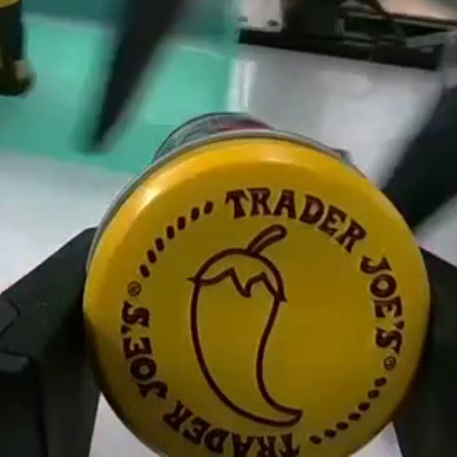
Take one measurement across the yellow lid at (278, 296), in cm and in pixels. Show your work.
Physical span ≈ 4.8 cm
Edge pixels: (85, 294), (429, 298)
Apparent span = √((429 − 85)² + (298 − 294)²) = 344 px
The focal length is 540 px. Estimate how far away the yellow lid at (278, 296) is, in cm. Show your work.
Distance = focal length × physical span ÷ apparent span = 540 × 4.8 ÷ 344 = 7.5 cm
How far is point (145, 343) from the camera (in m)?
0.072
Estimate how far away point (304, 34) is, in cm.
55.5
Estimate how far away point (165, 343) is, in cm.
7.2
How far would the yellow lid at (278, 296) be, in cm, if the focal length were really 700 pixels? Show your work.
Distance = focal length × physical span ÷ apparent span = 700 × 4.8 ÷ 344 = 9.8 cm
